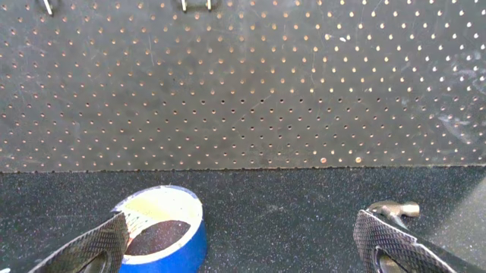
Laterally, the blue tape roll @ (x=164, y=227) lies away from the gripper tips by 8.9 cm left.
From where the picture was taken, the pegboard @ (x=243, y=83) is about 31.4 cm away.
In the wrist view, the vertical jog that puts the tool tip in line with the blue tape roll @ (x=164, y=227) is 14.5 cm down.
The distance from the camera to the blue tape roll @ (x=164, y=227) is 27.8 cm.
